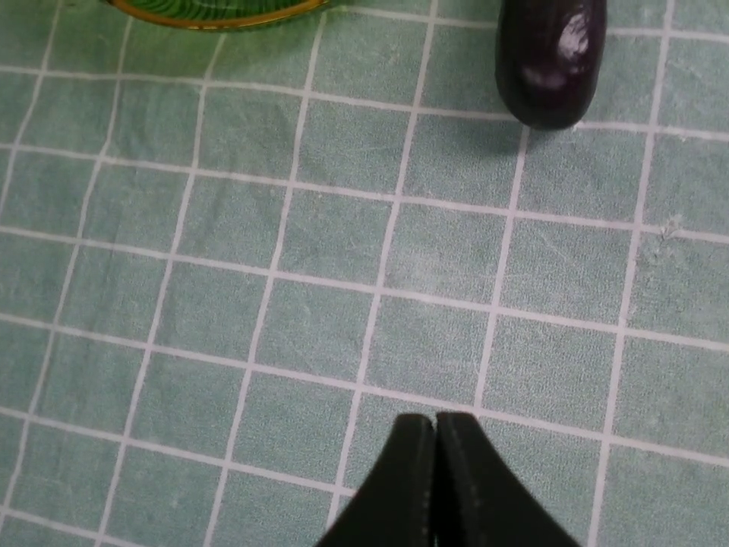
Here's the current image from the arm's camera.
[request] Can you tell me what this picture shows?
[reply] A dark gripper points over a green checked cloth, with a shiny dark purple eggplant-like object and part of a green, gold-rimmed dish at the top edge.
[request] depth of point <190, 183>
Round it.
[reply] About 31 centimeters.
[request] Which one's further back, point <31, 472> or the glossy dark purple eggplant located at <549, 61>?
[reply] Point <31, 472>.
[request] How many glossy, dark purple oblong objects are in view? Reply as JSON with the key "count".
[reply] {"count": 1}
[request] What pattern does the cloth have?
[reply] A grid of pale lines
